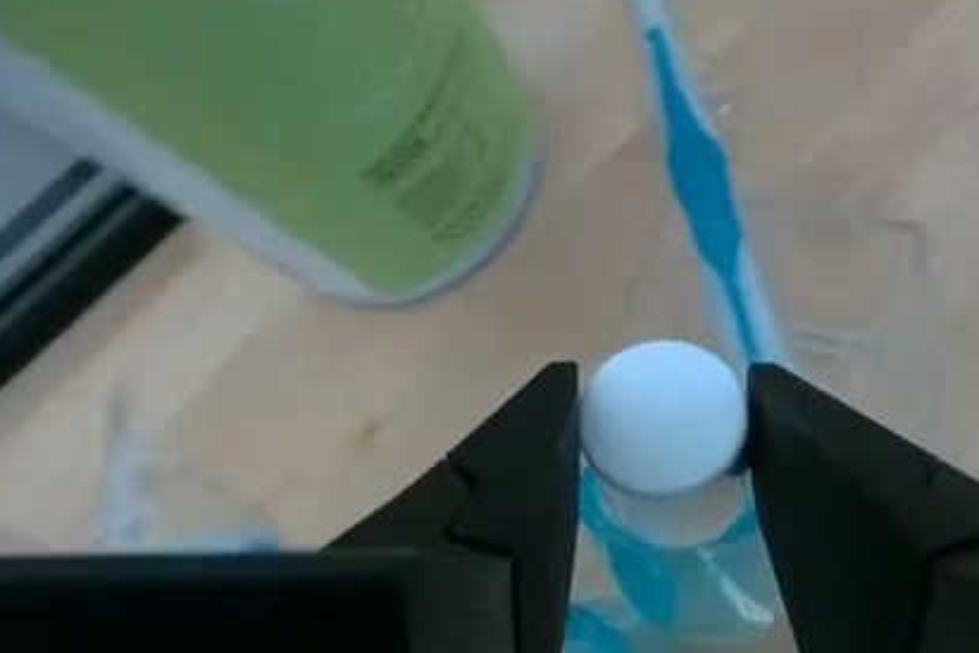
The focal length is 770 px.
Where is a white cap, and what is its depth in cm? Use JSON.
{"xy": [665, 401], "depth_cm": 9.9}
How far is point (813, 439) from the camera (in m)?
0.081
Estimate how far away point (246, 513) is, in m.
0.250
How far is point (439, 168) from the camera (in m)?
0.211
